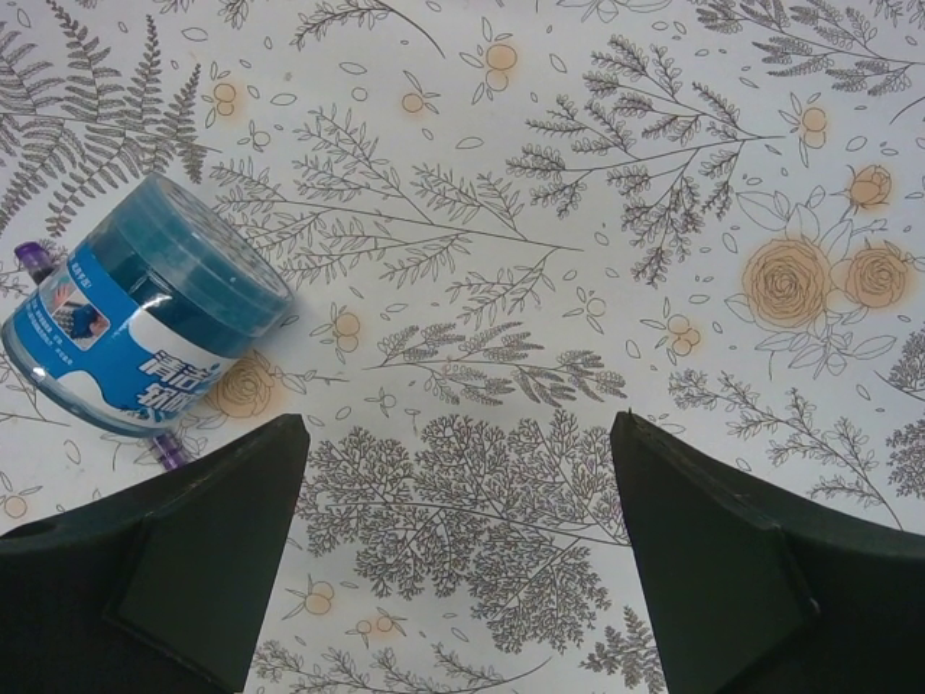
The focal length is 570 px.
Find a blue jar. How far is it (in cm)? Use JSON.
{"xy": [138, 326], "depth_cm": 17.5}
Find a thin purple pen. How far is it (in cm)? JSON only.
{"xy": [29, 260], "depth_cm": 22.7}
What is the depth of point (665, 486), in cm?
11.0
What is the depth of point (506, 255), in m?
0.242
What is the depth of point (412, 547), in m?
0.245
